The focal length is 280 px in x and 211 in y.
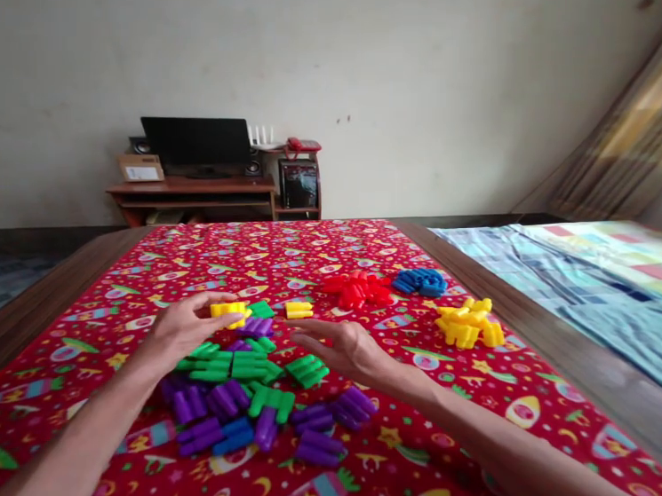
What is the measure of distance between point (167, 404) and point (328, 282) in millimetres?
336

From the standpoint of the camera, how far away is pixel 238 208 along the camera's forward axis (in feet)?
6.106

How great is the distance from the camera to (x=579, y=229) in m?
1.663

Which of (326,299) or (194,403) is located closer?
(194,403)

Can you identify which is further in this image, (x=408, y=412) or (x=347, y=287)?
(x=347, y=287)

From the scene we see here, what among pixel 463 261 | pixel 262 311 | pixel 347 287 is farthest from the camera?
pixel 463 261

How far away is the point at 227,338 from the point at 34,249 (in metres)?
2.371

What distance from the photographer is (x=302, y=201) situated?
247.2cm

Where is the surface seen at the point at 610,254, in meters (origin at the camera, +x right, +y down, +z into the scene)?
(1.311, 0.043, 1.377)

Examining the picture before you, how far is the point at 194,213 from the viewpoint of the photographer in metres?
1.797

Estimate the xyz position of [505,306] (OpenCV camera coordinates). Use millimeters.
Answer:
(313, 139, 509)

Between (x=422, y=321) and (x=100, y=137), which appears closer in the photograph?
(x=422, y=321)

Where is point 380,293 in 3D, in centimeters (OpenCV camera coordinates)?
(8.6, 10.5, 48.0)

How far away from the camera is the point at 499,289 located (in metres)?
0.561

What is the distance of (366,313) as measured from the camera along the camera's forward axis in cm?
45.6

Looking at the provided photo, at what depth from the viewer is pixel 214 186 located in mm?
1593

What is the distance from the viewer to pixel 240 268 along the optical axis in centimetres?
57.0

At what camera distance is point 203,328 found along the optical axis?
0.283 m

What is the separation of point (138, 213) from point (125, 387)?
1.664m

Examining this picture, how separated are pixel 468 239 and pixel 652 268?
2.503ft

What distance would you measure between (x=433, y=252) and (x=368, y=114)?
59.33 inches

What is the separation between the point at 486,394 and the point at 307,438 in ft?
0.735

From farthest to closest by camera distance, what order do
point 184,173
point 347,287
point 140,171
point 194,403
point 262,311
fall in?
point 184,173 > point 140,171 > point 347,287 > point 262,311 > point 194,403
